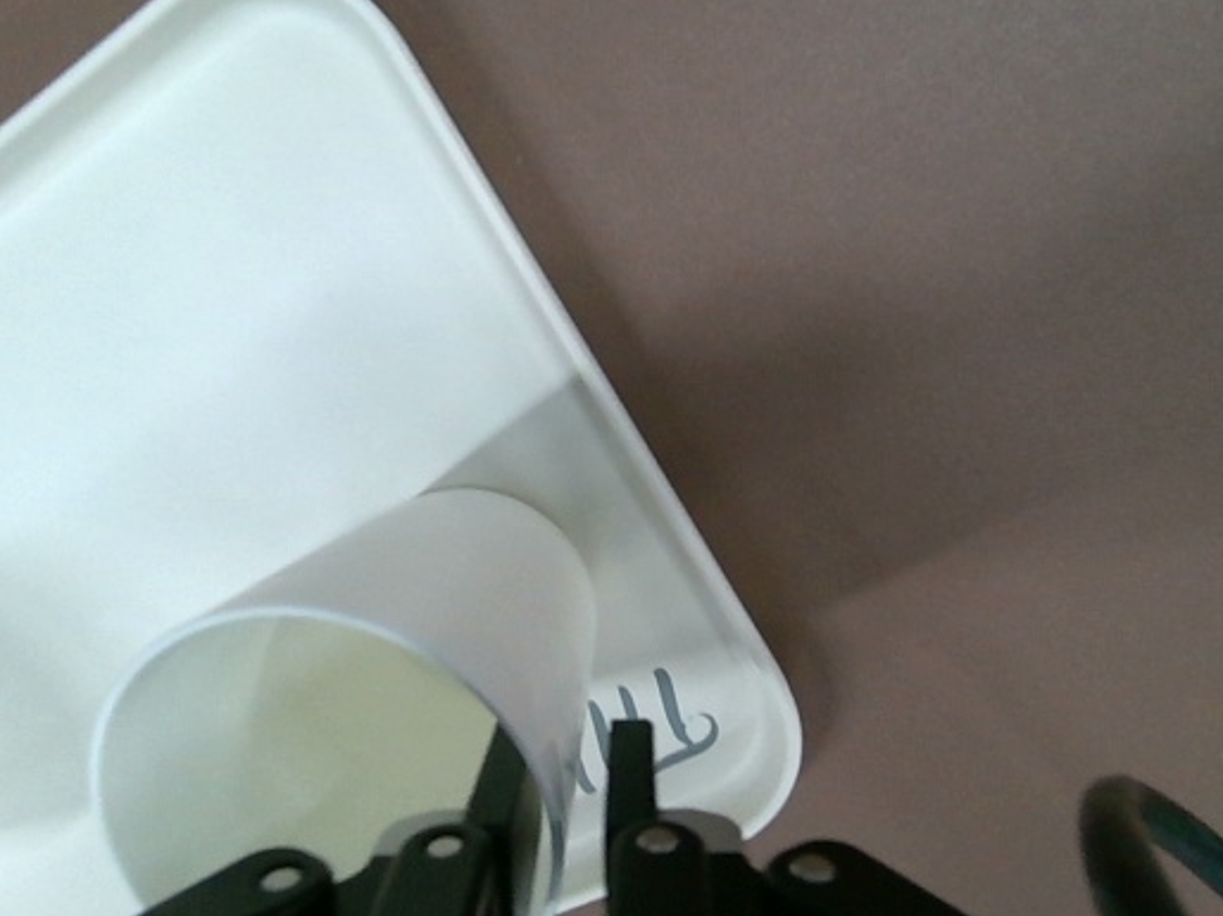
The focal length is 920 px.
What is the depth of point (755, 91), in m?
0.184
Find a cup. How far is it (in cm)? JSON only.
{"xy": [320, 714], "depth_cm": 19.1}
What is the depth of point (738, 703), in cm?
21.5
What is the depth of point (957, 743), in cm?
21.4
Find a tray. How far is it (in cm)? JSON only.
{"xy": [224, 305], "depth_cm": 20.8}
